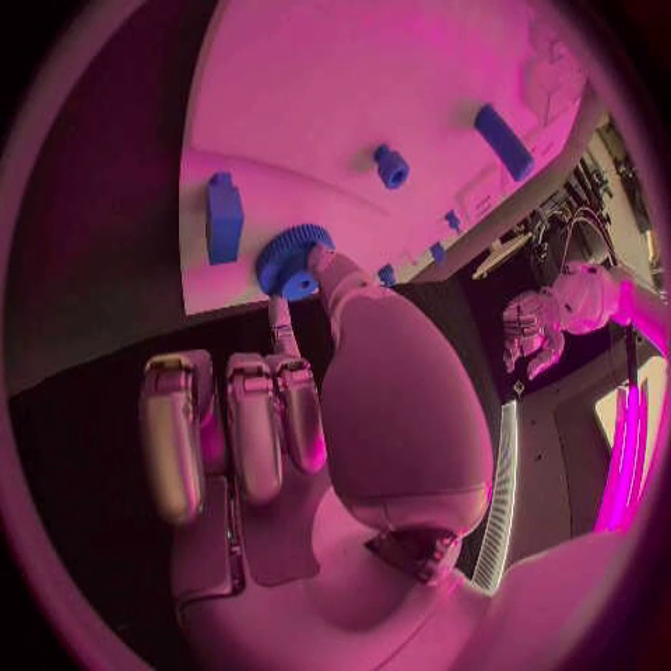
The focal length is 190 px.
<question>Estimate the true distance between the point at pixel (290, 262) and the surface at (322, 239). (in centimeters)</question>
<answer>2.3</answer>
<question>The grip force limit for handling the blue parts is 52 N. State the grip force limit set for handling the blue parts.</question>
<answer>52 N</answer>
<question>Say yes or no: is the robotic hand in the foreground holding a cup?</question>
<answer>No, it isn't.</answer>
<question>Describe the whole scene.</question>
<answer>A robotic hand seen from its wrist is reaching toward a pale board tinted pink by the lighting, with its thumb and a finger at a round, ridged blue part. Several other blue parts of different shapes are on the board. Another robotic hand and a bright magenta light strip are visible on the right.</answer>
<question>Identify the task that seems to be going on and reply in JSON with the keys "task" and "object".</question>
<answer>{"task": "gripping or turning a part at a board", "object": "round, ridged blue part"}</answer>
<question>How far is the surface at (252, 246) away from the surface at (200, 232)? (in centimeters)</question>
<answer>3.2</answer>
